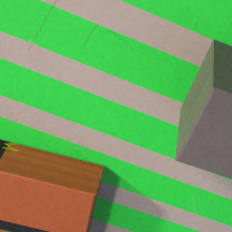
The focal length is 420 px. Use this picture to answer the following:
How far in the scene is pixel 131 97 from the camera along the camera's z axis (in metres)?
0.184

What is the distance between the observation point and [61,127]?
0.201 m

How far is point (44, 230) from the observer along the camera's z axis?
0.218 meters

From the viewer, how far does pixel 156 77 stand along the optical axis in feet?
0.578

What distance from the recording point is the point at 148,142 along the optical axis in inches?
7.77

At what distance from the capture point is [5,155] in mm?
205
